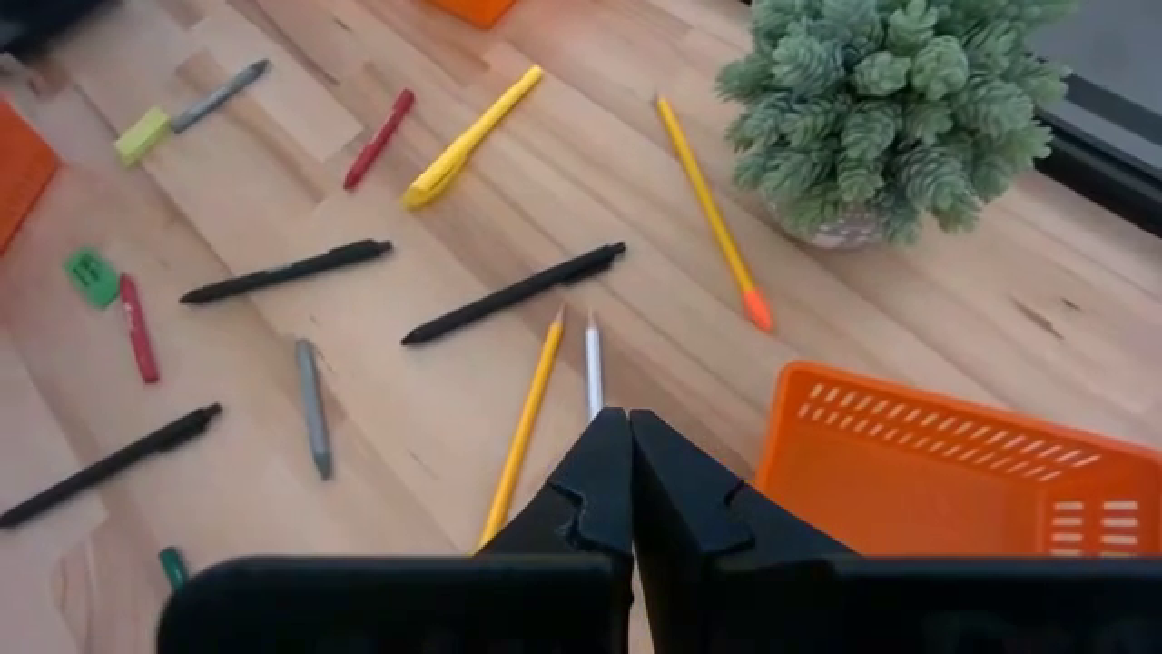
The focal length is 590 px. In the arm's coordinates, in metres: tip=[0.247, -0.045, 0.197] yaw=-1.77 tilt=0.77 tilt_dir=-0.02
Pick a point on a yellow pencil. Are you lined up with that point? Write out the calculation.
Yellow pencil: at (527, 424)
Spot straight below the gripper: (665, 522)
Gap right in the picture: about -0.073 m
Gap up in the picture: about 0.052 m
Picture right, in the arm's axes = (cos(yaw), sin(yaw)) = (cos(-1.77), sin(-1.77)) = (-0.198, -0.980)
Picture up, in the arm's axes = (-sin(yaw), cos(yaw)) = (0.980, -0.198)
Move = gap right * picture right + gap up * picture up = -0.073 * (-0.198, -0.980) + 0.052 * (0.980, -0.198) = (0.065, 0.061) m
Goal = tip + move = (0.247, -0.045) + (0.065, 0.061) = (0.312, 0.016) m
Distance to move = sqrt(0.065^2 + 0.061^2) = 0.089 m
Lined up (within 0.02 m)? 0.089 >= 0.02, so no
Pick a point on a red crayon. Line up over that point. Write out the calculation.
Red crayon: at (380, 138)
Spot straight below the gripper: (665, 522)
Gap right in the picture: about -0.184 m
Gap up in the picture: about 0.256 m
Picture right, in the arm's axes = (cos(yaw), sin(yaw)) = (cos(-1.77), sin(-1.77)) = (-0.198, -0.980)
Picture up, in the arm's axes = (-sin(yaw), cos(yaw)) = (0.980, -0.198)
Move = gap right * picture right + gap up * picture up = -0.184 * (-0.198, -0.980) + 0.256 * (0.980, -0.198) = (0.287, 0.130) m
Goal = tip + move = (0.247, -0.045) + (0.287, 0.130) = (0.534, 0.085) m
Distance to move = sqrt(0.287^2 + 0.130^2) = 0.315 m
Lined up to begin with (within 0.02 m)? 0.315 >= 0.02, so no
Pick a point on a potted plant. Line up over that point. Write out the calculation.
Potted plant: at (892, 100)
Spot straight below the gripper: (665, 522)
Gap right in the picture: about 0.103 m
Gap up in the picture: about 0.155 m
Picture right, in the arm's axes = (cos(yaw), sin(yaw)) = (cos(-1.77), sin(-1.77)) = (-0.198, -0.980)
Picture up, in the arm's axes = (-sin(yaw), cos(yaw)) = (0.980, -0.198)
Move = gap right * picture right + gap up * picture up = 0.103 * (-0.198, -0.980) + 0.155 * (0.980, -0.198) = (0.132, -0.132) m
Goal = tip + move = (0.247, -0.045) + (0.132, -0.132) = (0.379, -0.177) m
Distance to move = sqrt(0.132^2 + (-0.132)^2) = 0.187 m
Lined up to begin with (within 0.02 m)? 0.187 >= 0.02, so no
